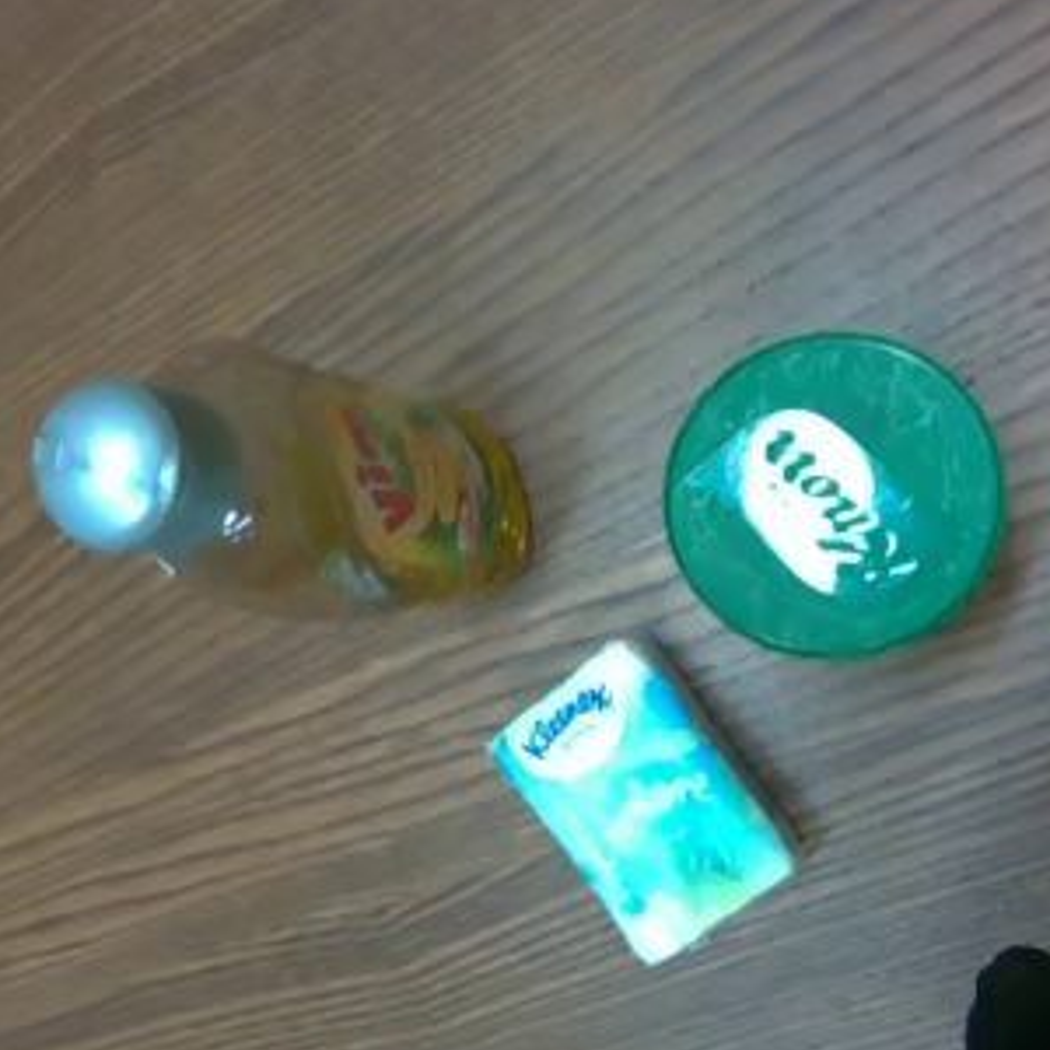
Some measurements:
Q1. In the camera's image, would moving the bottle at x=316, y=491 straight to the left head it toward the packet at x=614, y=761? Format: JSON
A1. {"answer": "no"}

Q2. Would pushing the lid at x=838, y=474 to the left, as seen from the camera, move it toward the bottle at x=316, y=491? Format: JSON
A2. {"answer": "yes"}

Q3. If this image were displayed mirrored, would the lid show up on the left or right half? Format: JSON
A3. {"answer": "left"}

